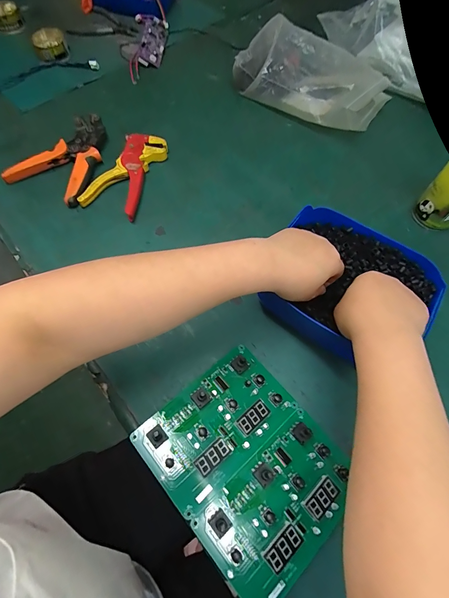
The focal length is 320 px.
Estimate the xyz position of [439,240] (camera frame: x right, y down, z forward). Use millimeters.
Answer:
(334, -91, 491)

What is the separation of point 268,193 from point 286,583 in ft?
1.625

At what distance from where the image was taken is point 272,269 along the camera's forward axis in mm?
294

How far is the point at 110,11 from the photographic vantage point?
72.6cm

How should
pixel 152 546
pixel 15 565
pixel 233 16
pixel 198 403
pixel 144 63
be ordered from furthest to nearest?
pixel 233 16 → pixel 144 63 → pixel 152 546 → pixel 198 403 → pixel 15 565

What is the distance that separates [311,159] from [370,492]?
1.667 ft

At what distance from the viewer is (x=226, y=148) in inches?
21.95

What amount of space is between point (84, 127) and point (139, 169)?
13.4 centimetres

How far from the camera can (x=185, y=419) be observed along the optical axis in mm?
347

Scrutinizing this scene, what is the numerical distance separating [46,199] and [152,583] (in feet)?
1.778

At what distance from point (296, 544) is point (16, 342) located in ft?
0.982

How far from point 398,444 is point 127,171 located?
19.76 inches

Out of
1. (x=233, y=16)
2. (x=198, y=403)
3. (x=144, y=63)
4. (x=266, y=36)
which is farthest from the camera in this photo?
(x=233, y=16)

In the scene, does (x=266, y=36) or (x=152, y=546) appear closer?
(x=152, y=546)

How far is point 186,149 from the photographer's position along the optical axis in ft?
1.826

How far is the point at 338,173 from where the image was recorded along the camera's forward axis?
0.536 m

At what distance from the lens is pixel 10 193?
510 millimetres

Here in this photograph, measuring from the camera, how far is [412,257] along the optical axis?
39.2 cm

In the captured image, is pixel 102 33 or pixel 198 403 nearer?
pixel 198 403

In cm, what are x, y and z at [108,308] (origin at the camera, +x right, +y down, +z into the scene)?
(-9.0, 0.7, 24.5)

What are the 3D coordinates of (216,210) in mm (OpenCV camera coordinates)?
(-13, -146, 518)

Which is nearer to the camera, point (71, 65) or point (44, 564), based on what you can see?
point (44, 564)

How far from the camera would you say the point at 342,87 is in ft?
1.730
